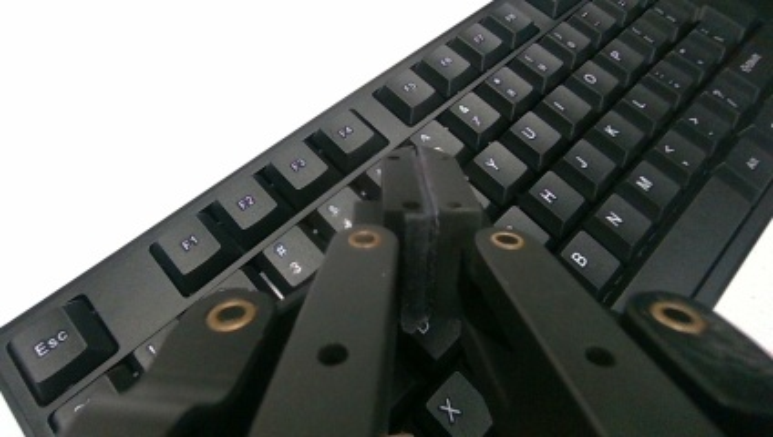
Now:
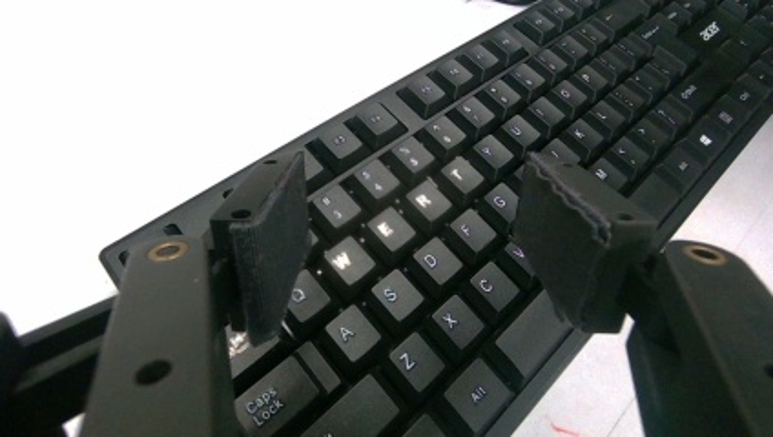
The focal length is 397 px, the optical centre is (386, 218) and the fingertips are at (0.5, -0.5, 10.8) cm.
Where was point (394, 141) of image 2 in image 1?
[371, 159]
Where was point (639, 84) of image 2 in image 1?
[684, 58]
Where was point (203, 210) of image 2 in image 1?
[124, 272]
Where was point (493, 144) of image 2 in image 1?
[499, 154]
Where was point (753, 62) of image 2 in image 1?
out of view
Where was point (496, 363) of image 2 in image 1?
out of view
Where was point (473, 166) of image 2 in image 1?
[474, 185]
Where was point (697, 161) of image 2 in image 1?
[769, 154]
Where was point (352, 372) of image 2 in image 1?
out of view
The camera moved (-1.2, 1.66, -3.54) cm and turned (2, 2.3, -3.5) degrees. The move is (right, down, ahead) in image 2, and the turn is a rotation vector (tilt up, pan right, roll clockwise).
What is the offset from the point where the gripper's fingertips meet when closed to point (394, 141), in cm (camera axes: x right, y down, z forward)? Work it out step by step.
Match in image 1: (371, 159)
Lens distortion: small
With the camera's turn undone = (371, 159) rotated by (-2, -2.3, 3.5) degrees = (358, 172)
Shift in x = 358 − 394 = -36 px
Pixels from centre = 358 − 386 = -28 px
Depth = (focal length × move right − pixels from centre × move ahead) ÷ shift = (397 × (-1.2) − (-28) × (-3.54)) ÷ (-36) = (-476.4 − 99.12) ÷ (-36) = -575.52 ÷ (-36) = 16.0 cm
Right of the camera = (x − centre x) × depth ÷ focal length = (394 − 386) × 16.0 ÷ 397 = 0.3 cm
Down from the camera = (y − centre y) × depth ÷ focal length = (141 − 218) × 16.0 ÷ 397 = -3.1 cm
Offset = (right, down, depth) − fingertips = (0.3, -3.1, 16.0) − (0.5, -0.5, 10.8) = (-0.2, -2.6, 5.2) cm
Between the fingers? no
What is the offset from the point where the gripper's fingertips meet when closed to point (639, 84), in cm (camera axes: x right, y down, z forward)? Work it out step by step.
Match in image 1: (684, 58)
Lens distortion: small
With the camera's turn undone = (684, 58) rotated by (-2, -2.3, 3.5) degrees = (665, 95)
Shift in x = 665 − 639 = 26 px
Pixels from centre = 665 − 386 = 279 px
Depth = (focal length × move right − pixels from centre × move ahead) ÷ shift = (397 × (-1.2) − 279 × (-3.54)) ÷ 26 = (-476.4 − (-987.66)) ÷ 26 = 511.26 ÷ 26 = 19.7 cm
Right of the camera ≈ 12.7 cm
Down from the camera ≈ -6.7 cm
Offset = (right, down, depth) − fingertips = (12.7, -6.7, 19.7) − (0.5, -0.5, 10.8) = (12.2, -6.2, 8.9) cm
Between the fingers? no
